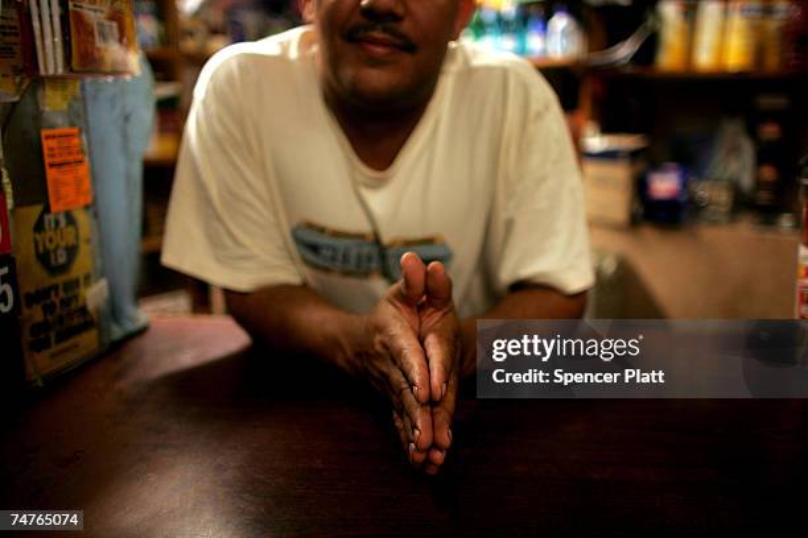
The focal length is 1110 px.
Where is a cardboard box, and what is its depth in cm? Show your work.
Location: (613, 177)
Opposite edges: (607, 223), (617, 135)
Span in the image = √((617 - 607)² + (223 - 135)²) = 89 px
Actual span ≈ 24.7 cm
Distance from the camera = focal length × actual span / span in the image = 1110 × 24.7 / 89 = 308.1 cm
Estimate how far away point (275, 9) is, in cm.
384.9
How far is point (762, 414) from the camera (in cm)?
120.1
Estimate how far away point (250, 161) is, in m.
1.500
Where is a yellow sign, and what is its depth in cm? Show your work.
Location: (54, 288)
Opposite edges: (44, 206), (58, 369)
Span in the image = √((58 - 44)² + (369 - 206)²) = 164 px
Actual span ≈ 18.9 cm
Distance from the camera = focal length × actual span / span in the image = 1110 × 18.9 / 164 = 127.9 cm
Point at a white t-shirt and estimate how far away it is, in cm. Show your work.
Location: (333, 201)
Opposite edges: (178, 173), (578, 193)
Span in the image = √((578 - 178)² + (193 - 173)²) = 400 px
Actual span ≈ 54.0 cm
Distance from the camera = focal length × actual span / span in the image = 1110 × 54.0 / 400 = 149.8 cm
